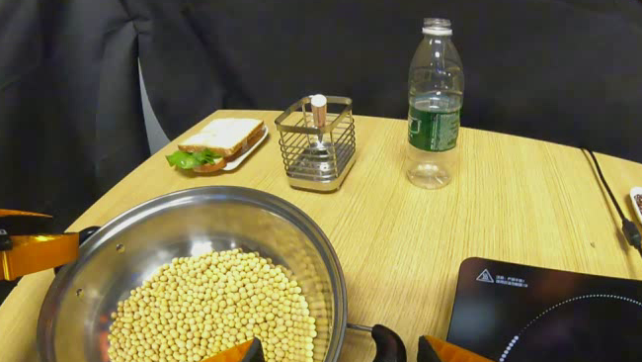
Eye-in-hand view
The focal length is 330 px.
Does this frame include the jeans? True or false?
False
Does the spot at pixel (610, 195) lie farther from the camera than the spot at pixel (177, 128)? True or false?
False
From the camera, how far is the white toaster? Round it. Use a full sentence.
I don't see any white toaster in this image.
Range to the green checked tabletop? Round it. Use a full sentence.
I don't see any green checked tabletop in this image.
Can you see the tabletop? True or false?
True
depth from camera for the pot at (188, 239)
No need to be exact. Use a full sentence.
The camera is separated from the pot at (188, 239) by 297 mm.
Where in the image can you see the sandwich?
(217, 140)
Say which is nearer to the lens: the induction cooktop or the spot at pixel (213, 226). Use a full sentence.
Looking at the induction cooktop and the spot at pixel (213, 226), the camera sits closer to the induction cooktop.
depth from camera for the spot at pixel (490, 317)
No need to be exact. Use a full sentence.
Along the camera's viewing axis, the spot at pixel (490, 317) is 184 mm out.
